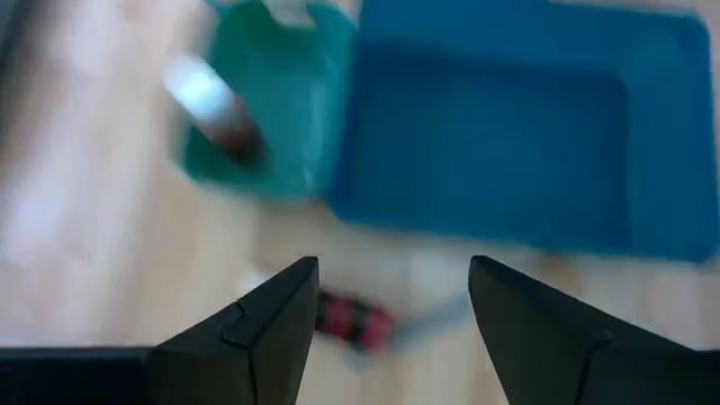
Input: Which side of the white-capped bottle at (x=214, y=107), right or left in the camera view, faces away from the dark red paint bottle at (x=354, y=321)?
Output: left
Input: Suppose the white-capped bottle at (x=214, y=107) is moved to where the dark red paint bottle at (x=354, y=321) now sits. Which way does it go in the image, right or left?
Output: right
